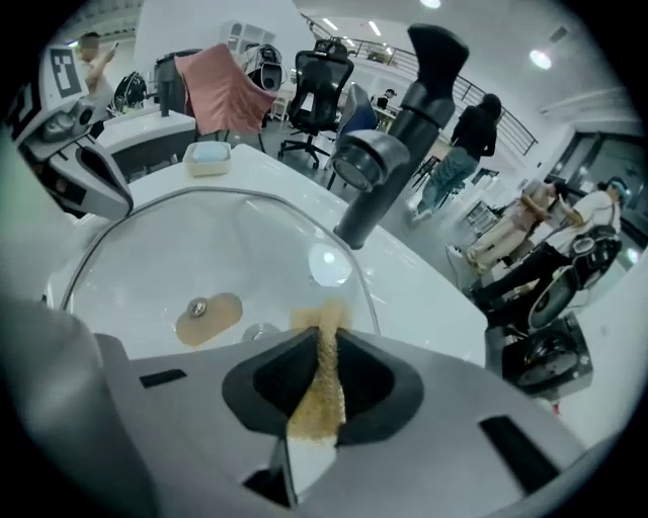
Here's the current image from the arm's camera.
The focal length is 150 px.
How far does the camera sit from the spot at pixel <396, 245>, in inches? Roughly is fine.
I'd estimate 8 inches.
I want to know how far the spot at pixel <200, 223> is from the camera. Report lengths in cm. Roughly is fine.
16 centimetres, roughly.
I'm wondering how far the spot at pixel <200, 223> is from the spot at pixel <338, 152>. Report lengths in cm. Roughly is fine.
My estimate is 19 centimetres.
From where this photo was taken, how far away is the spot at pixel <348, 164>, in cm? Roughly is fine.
Depth: 6 centimetres.
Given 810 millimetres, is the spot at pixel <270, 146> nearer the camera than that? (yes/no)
No
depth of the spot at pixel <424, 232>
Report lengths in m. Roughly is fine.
Approximately 1.47 metres.
